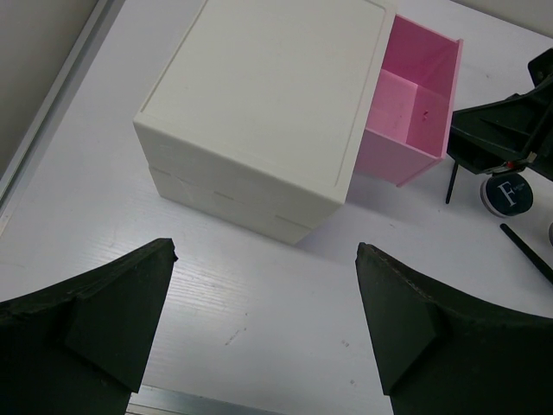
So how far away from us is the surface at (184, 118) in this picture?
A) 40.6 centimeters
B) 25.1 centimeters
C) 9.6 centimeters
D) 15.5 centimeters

B) 25.1 centimeters

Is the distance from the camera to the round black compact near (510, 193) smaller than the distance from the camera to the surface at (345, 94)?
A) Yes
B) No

B) No

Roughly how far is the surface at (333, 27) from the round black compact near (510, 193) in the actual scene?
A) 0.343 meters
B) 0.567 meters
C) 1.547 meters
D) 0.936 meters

A) 0.343 meters

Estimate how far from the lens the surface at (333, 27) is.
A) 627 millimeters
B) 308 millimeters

B) 308 millimeters

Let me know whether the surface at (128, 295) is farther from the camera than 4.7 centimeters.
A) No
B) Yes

B) Yes

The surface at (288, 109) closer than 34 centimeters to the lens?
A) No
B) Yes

B) Yes

